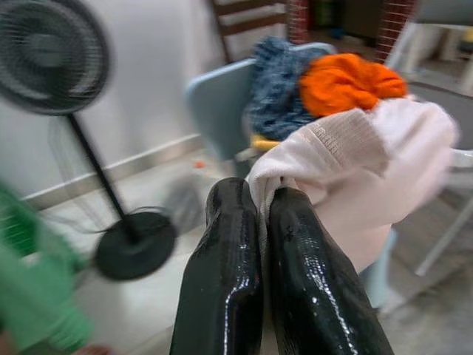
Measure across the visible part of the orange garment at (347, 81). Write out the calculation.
Physical size: about 15.3 cm
Edges: (300, 89), (397, 74)
Size in pixels = sqrt((397 - 300)^2 + (89 - 74)^2) = 98 px
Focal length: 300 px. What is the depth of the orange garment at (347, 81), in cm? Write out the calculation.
Depth = focal length * physical size / size in pixels = 300 * 15.3 / 98 = 46.8 cm
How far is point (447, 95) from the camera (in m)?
0.92
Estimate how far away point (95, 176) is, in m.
0.90
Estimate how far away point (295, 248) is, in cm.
6.3
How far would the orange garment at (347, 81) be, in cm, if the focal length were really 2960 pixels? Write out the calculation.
Depth = focal length * physical size / size in pixels = 2960 * 15.3 / 98 = 462.1 cm
